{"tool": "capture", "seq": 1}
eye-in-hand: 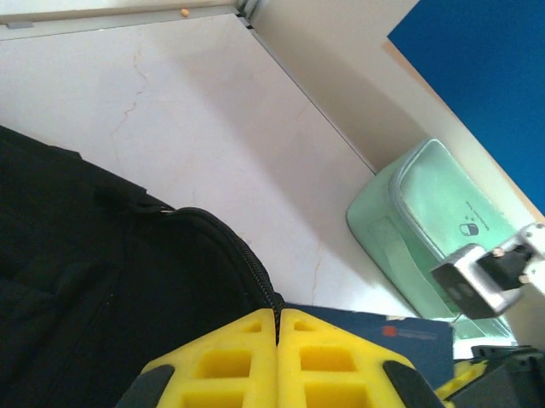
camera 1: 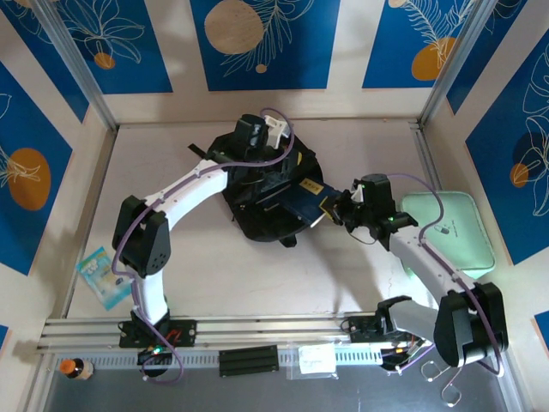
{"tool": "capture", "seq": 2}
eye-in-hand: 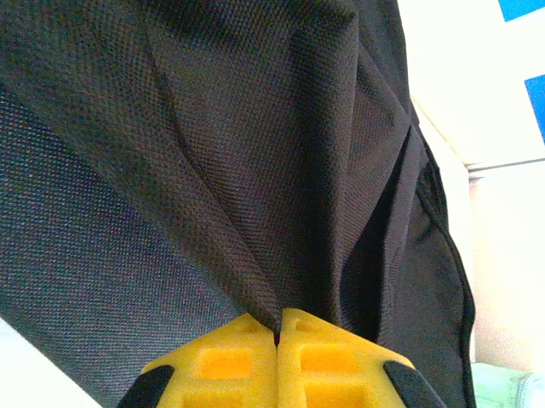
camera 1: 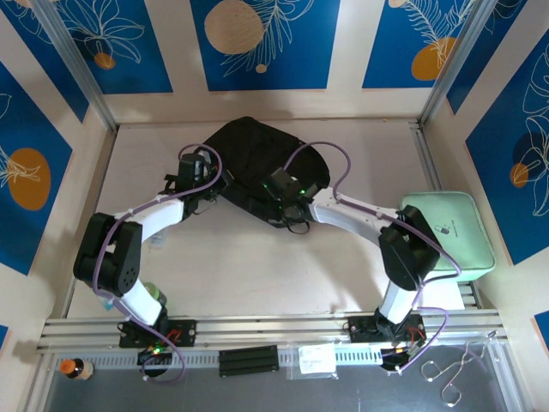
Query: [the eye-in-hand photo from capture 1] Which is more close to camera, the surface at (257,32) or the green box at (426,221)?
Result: The green box at (426,221)
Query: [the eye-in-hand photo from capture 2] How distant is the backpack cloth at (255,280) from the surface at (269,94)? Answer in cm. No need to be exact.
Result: 7 cm
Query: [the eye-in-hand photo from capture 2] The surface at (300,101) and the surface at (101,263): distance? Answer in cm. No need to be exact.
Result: 8 cm
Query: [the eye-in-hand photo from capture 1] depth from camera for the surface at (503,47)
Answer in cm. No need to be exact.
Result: 46 cm
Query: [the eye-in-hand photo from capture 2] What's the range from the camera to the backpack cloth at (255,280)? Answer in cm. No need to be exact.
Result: 8 cm
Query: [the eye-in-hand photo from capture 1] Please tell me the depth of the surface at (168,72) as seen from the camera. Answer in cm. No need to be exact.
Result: 43 cm
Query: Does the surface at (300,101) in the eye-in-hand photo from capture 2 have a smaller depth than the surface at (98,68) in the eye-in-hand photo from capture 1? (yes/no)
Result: Yes
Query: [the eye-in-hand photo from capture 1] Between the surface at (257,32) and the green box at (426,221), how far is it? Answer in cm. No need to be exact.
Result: 48 cm
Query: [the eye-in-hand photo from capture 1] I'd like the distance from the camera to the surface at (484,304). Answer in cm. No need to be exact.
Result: 20 cm
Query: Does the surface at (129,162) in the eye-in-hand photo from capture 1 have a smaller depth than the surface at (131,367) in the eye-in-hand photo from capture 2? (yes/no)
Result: No
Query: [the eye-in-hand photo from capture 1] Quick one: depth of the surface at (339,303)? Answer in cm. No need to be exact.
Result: 39 cm
